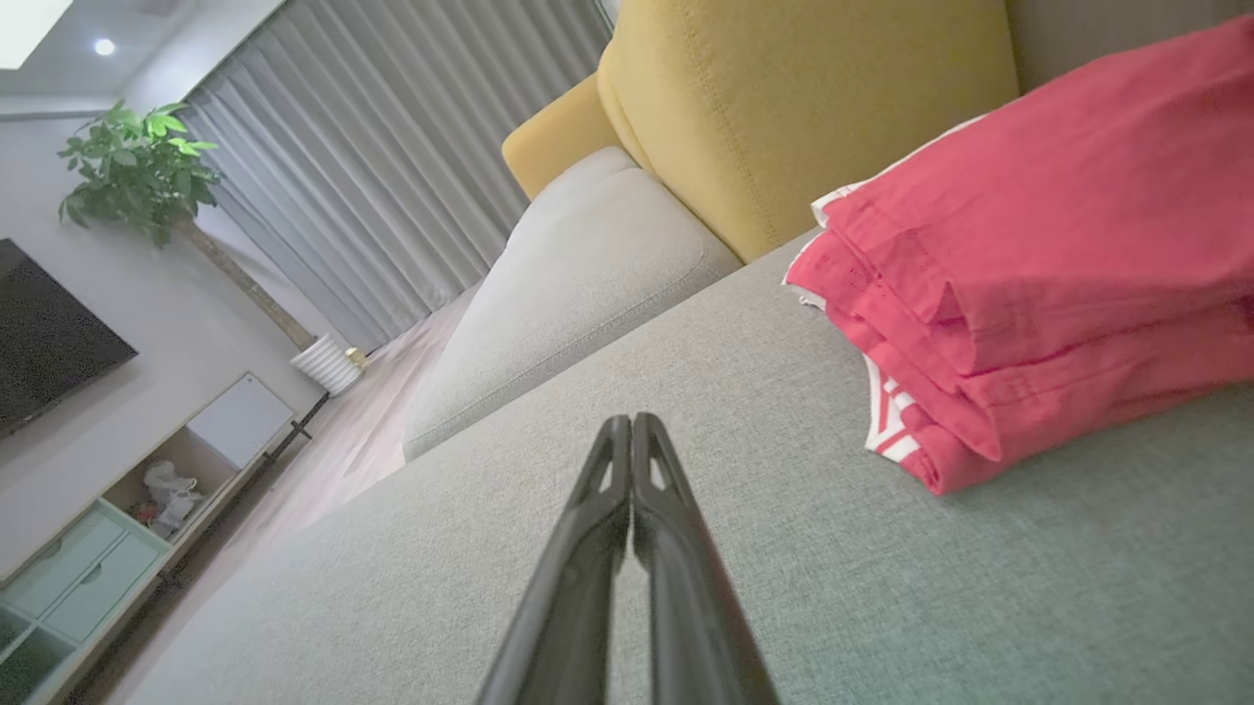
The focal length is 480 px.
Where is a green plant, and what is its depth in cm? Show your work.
Location: (141, 189)
Edges: (137, 231), (141, 117)
Apparent span = √((141 - 137)² + (231 - 117)²) = 114 px
True span ≈ 64.0 cm
Distance = focal length · true span / apparent span = 480 · 64.0 / 114 = 269.5 cm
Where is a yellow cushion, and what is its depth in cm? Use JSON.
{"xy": [772, 96], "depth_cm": 44.8}
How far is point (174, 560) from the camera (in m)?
1.899
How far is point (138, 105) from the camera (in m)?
3.032
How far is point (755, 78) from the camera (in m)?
0.441
